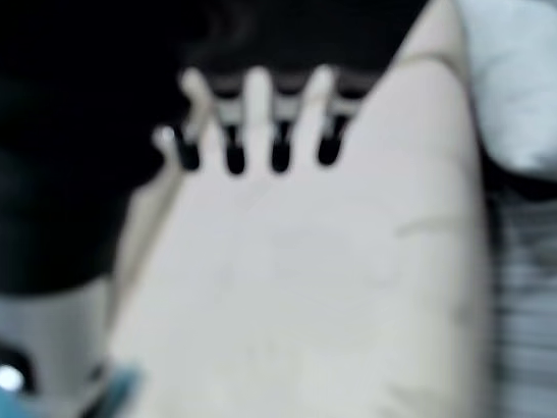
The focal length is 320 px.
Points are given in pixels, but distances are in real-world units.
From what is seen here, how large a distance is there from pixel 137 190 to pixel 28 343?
0.251 ft

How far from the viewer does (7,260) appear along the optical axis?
9.8cm

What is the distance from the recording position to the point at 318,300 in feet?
1.284

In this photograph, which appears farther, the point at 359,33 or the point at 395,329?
the point at 395,329

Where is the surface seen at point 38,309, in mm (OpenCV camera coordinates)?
(-85, 35, 109)

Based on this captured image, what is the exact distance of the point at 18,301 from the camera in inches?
4.16

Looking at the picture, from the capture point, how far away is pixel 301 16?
66 millimetres

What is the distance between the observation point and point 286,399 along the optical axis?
0.343 meters

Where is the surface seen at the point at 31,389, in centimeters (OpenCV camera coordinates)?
(-10.6, 7.8, 13.0)

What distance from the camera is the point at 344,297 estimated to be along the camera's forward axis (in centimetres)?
37.5

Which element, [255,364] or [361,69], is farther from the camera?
[255,364]

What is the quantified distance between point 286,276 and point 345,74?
1.238 feet

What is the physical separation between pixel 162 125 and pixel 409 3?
59 mm

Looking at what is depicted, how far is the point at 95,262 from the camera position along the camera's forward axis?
4.35 inches

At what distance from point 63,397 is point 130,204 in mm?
101

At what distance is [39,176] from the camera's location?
8.3 centimetres

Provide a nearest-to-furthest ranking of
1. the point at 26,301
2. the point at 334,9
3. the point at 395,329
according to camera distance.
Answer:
the point at 334,9
the point at 26,301
the point at 395,329

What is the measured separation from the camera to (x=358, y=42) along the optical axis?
72mm

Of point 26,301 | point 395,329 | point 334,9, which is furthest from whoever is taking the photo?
point 395,329

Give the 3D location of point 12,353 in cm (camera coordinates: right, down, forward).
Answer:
(-10.3, 5.6, 11.8)

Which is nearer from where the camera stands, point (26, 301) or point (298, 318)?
point (26, 301)

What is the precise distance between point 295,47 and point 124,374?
19.4cm

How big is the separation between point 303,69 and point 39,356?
0.142 m
